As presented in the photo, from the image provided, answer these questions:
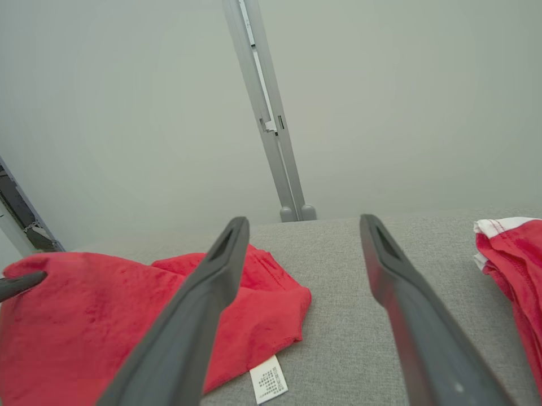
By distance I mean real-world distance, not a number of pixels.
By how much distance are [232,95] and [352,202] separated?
1.426ft

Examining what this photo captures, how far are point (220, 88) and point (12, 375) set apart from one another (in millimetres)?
666

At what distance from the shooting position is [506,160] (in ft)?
1.984

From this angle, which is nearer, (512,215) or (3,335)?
(3,335)

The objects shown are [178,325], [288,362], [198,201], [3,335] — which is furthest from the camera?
[198,201]

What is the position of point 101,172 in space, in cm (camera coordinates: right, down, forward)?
(-56.1, -10.3, 96.8)

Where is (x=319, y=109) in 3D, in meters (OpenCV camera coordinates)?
(0.122, -0.232, 0.684)

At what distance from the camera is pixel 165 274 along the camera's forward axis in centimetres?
35.5

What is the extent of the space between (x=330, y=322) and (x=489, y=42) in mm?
639

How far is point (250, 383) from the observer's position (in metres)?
0.237

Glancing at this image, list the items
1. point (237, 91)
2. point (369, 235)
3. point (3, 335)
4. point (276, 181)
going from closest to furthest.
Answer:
point (369, 235) < point (3, 335) < point (237, 91) < point (276, 181)

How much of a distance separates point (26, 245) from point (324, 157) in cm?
100.8

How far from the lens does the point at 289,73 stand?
2.185 feet

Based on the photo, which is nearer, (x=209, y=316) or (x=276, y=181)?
(x=209, y=316)

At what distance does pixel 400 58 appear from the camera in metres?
0.581

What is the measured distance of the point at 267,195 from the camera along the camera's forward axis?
0.843 m

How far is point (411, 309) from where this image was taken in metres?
0.070

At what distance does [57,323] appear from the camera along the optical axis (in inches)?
11.03

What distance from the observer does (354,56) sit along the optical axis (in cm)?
60.7

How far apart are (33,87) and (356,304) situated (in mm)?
1112

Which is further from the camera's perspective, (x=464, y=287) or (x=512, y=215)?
(x=512, y=215)

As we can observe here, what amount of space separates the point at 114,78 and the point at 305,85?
535 millimetres

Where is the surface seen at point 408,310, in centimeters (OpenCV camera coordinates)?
(3.6, 2.8, 7.0)
